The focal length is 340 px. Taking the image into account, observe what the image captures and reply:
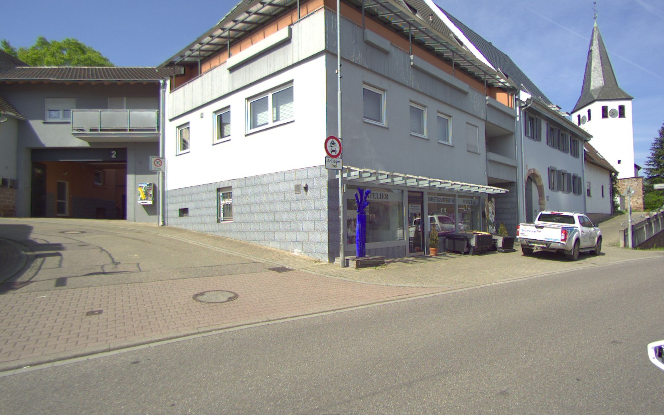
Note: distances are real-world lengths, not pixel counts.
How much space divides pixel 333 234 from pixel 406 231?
11.5ft

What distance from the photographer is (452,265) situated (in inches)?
395

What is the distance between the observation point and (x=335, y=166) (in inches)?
357

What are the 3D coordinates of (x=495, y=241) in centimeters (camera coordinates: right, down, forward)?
(686, 131, 1456)

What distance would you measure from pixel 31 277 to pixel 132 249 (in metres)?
2.95

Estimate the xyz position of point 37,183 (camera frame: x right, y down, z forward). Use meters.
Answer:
(-15.00, -1.27, 17.18)

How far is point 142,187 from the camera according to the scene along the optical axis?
54.1 feet

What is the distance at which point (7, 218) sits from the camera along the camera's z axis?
14.0 metres

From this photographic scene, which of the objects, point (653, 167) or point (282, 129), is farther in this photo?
point (653, 167)

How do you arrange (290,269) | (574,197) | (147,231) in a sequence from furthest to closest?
(574,197) → (147,231) → (290,269)

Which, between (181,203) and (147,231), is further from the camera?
(181,203)

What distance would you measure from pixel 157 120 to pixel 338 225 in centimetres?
1231

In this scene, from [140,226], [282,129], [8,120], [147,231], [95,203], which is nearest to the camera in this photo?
[282,129]

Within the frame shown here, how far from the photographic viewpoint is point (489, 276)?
8757 millimetres

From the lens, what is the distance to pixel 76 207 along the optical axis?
816 inches

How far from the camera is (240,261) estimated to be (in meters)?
8.74

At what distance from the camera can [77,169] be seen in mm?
20962

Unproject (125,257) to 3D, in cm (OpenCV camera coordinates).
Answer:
(-521, 114, 847)

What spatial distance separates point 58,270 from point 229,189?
6.25m

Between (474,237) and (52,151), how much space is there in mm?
20217

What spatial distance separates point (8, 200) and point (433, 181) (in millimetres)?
19375

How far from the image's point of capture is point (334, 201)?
381 inches

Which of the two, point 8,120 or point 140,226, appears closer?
point 140,226
